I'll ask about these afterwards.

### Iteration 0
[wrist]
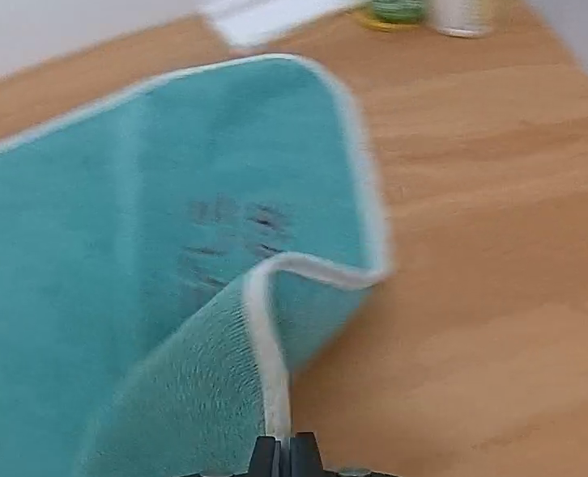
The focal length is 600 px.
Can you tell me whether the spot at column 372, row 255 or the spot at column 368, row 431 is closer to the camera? spot at column 368, row 431
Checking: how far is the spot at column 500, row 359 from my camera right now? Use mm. 227

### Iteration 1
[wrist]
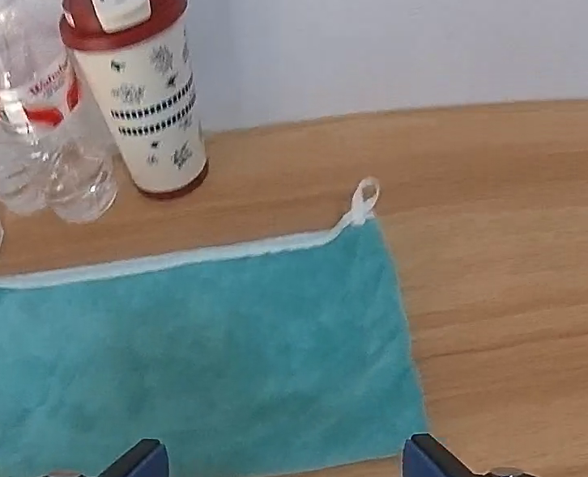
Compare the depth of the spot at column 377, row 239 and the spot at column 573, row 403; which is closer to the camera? spot at column 573, row 403
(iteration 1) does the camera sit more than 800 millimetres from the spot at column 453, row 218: No
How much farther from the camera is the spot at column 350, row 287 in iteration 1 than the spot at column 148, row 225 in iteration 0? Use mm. 118
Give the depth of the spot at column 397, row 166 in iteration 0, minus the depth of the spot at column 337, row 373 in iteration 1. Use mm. -73
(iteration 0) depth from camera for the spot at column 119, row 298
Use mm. 267
